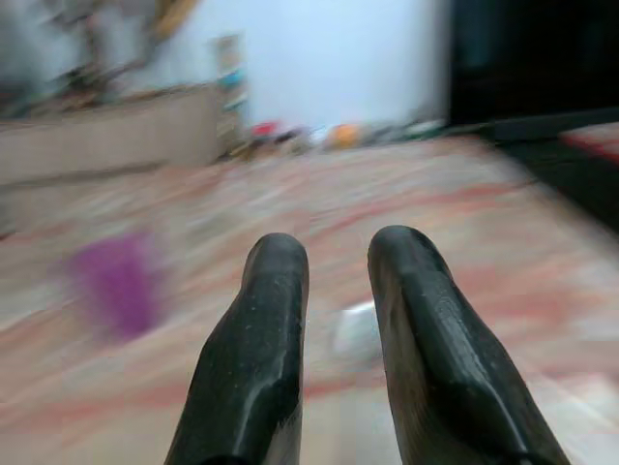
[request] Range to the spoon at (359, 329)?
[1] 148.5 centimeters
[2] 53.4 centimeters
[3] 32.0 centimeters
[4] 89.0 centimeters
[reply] 3
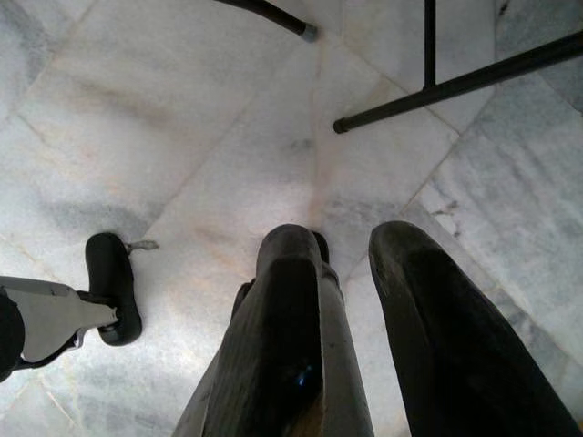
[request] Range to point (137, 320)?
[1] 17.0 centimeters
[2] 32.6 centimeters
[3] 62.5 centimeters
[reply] 3
